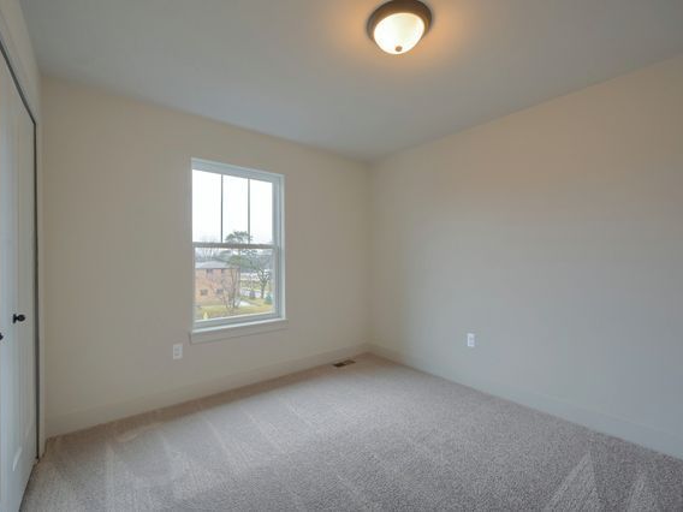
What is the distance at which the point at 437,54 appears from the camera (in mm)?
1985

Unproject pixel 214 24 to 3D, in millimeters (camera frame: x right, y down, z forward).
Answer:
(-682, -1242, 1714)

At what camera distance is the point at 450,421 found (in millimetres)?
2442

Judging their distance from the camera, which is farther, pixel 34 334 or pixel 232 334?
pixel 232 334

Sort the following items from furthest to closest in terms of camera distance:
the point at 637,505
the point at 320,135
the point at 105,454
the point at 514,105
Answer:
the point at 320,135 > the point at 514,105 > the point at 105,454 > the point at 637,505

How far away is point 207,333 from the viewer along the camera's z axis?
2.83 meters

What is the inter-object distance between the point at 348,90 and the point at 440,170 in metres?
1.41

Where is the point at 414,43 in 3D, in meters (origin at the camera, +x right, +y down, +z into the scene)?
(0.39, -1.15, 1.75)

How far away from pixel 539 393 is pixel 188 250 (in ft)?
10.3

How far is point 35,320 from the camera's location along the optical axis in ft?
6.28

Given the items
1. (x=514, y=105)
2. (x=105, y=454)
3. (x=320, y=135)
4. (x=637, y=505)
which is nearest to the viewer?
(x=637, y=505)

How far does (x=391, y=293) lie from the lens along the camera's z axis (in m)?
3.90

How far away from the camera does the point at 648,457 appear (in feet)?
6.62

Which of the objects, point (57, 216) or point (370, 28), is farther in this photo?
point (57, 216)

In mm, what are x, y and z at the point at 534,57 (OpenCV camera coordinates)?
(1199, -1237, 2015)

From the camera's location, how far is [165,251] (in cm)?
263

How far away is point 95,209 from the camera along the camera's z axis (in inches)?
92.0

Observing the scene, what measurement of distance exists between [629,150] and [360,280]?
276 centimetres

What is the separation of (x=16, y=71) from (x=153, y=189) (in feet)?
3.70

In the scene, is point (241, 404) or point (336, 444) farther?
point (241, 404)

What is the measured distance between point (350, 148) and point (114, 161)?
2.24 meters

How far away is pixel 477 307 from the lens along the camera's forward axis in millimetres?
3055

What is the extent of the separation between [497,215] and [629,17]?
1.52m
